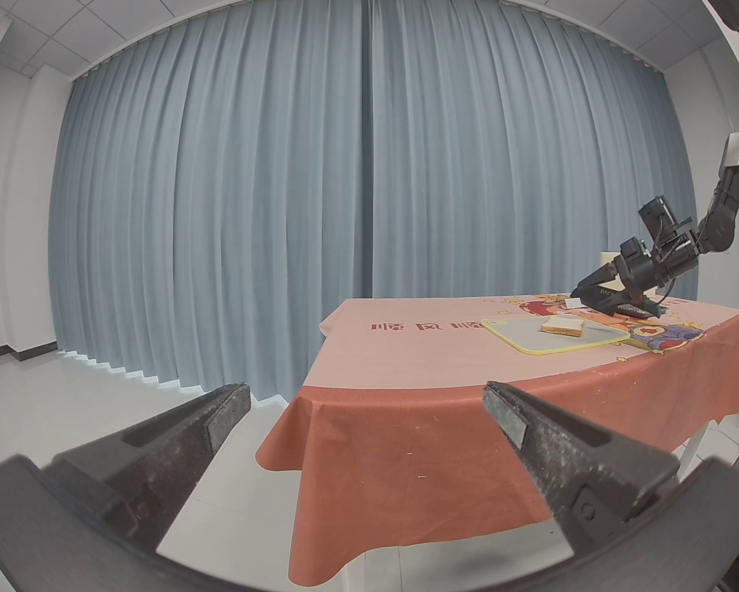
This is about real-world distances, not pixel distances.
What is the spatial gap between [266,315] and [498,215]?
1399mm

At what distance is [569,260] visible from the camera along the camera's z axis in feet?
4.209

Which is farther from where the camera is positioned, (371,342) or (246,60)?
(246,60)

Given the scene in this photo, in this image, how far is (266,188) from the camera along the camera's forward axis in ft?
4.033

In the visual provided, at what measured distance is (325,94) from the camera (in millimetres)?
1114

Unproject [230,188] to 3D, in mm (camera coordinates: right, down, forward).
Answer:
(-794, -599, 1210)

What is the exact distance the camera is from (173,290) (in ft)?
4.259

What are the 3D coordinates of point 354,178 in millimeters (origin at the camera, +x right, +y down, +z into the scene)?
(-69, -592, 1173)

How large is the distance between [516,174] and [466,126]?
1.275 ft

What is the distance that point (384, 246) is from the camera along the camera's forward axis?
1.239 m

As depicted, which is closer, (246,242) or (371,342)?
(371,342)

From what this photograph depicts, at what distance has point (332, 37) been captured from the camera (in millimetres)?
1043

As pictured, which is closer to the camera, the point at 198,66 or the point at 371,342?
the point at 371,342

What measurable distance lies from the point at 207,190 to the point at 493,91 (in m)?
1.825

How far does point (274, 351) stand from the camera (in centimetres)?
140.8

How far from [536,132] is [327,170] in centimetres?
127.2

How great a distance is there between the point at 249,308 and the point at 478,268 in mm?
1269

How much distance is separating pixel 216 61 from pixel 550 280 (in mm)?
2590

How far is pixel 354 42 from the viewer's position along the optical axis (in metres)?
1.045

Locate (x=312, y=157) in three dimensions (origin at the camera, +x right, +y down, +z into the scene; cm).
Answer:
(-29.8, -73.2, 117.7)

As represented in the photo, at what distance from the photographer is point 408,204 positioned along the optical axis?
3.979ft
